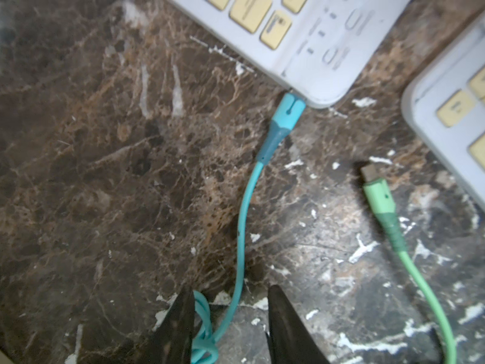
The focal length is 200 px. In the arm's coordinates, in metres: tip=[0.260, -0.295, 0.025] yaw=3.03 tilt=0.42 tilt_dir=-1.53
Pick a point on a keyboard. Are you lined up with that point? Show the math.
Keyboard: pixel (462, 100)
Going straight down, the gripper lands at: (231, 284)
Error right in the picture: about 0.101 m
Error up in the picture: about 0.084 m
Picture right, in the arm's axes = (cos(yaw), sin(yaw)) = (cos(3.03), sin(3.03)) = (-0.994, 0.111)
Picture up, in the arm's axes = (-sin(yaw), cos(yaw)) = (-0.111, -0.994)
Move = error right * picture right + error up * picture up = 0.101 * (-0.994, 0.111) + 0.084 * (-0.111, -0.994) = (-0.110, -0.072) m
Target = tip + move = (0.260, -0.295) + (-0.110, -0.072) = (0.150, -0.367) m
Length of the move = sqrt((-0.110)^2 + (-0.072)^2) = 0.131 m
Lined up (within 0.02 m)? 0.131 >= 0.02, so no
